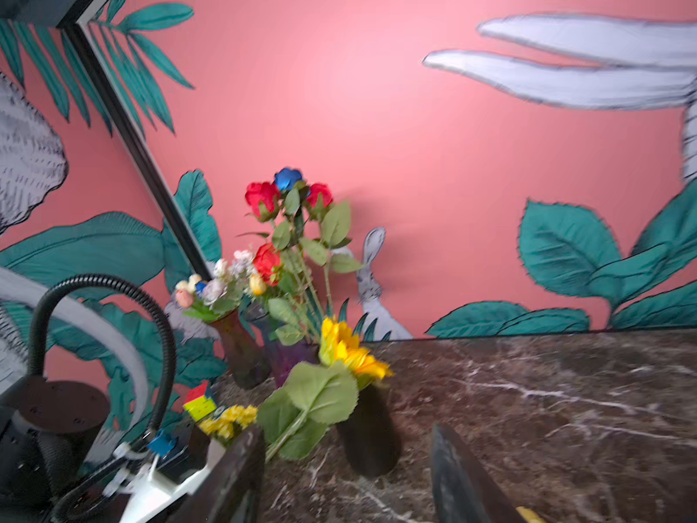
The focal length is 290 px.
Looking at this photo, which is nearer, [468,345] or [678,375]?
[678,375]

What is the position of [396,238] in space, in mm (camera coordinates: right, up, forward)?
(113, 50, 696)

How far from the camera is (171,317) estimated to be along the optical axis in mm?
846

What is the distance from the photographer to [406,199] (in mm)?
653

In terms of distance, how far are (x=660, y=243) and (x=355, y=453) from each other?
24.62 inches

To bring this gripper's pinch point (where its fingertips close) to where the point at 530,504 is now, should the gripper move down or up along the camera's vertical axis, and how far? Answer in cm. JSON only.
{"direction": "down", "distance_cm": 24.2}

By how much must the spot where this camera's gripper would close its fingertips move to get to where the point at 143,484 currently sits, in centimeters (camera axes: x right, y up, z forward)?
(-17.2, -12.2, 14.4)

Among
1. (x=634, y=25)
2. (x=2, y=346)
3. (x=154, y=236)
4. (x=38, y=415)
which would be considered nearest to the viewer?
(x=38, y=415)

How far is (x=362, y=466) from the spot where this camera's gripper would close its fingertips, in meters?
0.453

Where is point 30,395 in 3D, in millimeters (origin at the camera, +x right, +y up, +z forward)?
(-243, -95, 216)

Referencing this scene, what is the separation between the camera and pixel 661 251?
20.70 inches

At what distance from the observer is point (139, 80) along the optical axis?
75.5 centimetres

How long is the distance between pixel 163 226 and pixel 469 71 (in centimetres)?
86.9

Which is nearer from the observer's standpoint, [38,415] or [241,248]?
[38,415]

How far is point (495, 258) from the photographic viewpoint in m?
0.634

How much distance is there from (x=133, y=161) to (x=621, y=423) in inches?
46.46

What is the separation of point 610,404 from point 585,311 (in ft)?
0.682

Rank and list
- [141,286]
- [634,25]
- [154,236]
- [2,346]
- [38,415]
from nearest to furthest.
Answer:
[38,415]
[634,25]
[2,346]
[141,286]
[154,236]

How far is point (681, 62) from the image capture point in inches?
16.97

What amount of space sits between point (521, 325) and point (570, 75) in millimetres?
456

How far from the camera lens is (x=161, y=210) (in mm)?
868

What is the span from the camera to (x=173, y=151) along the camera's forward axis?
81.6 cm

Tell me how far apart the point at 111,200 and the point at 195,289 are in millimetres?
334

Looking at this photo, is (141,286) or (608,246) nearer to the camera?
(608,246)

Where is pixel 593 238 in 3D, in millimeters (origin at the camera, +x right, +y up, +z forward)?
(457, 40, 555)

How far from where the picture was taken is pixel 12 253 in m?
0.580

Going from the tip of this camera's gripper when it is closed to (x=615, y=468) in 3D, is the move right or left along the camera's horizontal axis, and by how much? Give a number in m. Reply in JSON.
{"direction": "right", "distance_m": 0.351}
